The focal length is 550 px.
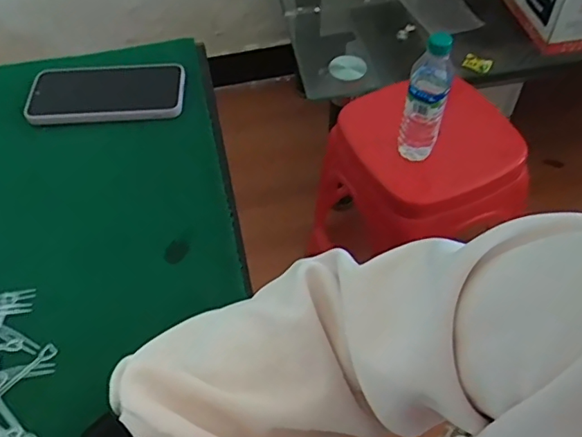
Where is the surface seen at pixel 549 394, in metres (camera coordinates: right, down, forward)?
(0.108, 0.073, 0.225)

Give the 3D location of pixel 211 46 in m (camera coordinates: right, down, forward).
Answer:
(-0.238, -0.517, 1.645)

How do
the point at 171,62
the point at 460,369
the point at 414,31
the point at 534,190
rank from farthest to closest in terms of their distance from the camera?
1. the point at 534,190
2. the point at 414,31
3. the point at 171,62
4. the point at 460,369

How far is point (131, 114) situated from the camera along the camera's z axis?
55.6 centimetres

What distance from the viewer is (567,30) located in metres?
1.07

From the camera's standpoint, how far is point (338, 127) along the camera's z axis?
1024 millimetres

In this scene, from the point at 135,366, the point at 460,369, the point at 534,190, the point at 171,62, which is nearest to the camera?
the point at 460,369

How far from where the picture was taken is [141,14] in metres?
1.44

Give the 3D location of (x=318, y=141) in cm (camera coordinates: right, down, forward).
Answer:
(8.7, -24.0, 170.1)

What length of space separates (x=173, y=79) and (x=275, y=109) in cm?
116.3

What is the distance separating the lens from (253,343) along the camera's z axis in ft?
1.12

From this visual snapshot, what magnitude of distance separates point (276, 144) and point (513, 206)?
3.200ft

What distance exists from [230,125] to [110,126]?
123.4cm

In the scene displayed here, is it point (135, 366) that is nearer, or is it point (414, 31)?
point (135, 366)

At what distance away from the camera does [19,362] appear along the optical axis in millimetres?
409

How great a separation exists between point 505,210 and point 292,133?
3.085 ft

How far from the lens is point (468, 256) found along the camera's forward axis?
303 mm

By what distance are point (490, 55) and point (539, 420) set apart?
1008 mm

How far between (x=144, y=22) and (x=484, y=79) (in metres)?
0.89

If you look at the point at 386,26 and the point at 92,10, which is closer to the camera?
the point at 386,26

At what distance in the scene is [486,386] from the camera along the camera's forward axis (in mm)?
267

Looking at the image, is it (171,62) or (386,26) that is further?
(386,26)

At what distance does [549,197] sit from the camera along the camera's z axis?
1484 mm
